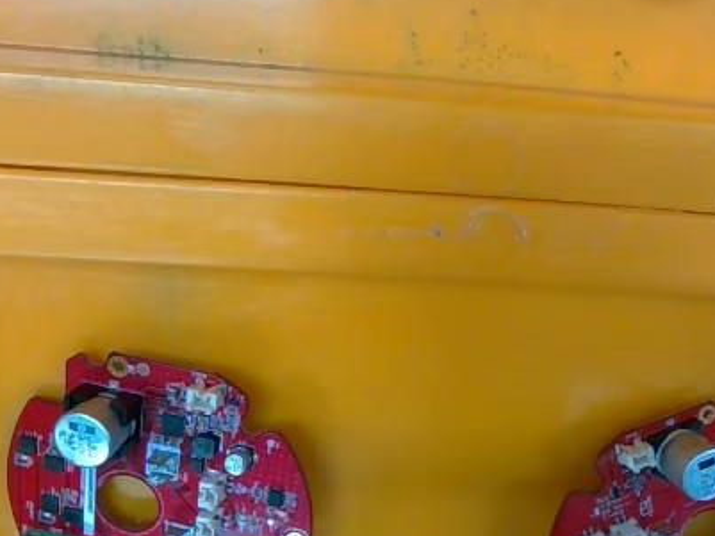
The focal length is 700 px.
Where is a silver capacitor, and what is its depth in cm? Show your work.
Location: (692, 463)
Edges: (677, 485), (714, 443)
Span in the image = √((714 - 677)² + (485 - 443)²) = 56 px
Real span ≈ 1.5 cm
Distance = focal length × real span / span in the image = 700 × 1.5 / 56 = 18.8 cm
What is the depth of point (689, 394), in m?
0.210
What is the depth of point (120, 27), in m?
0.166
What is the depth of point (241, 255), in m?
0.123
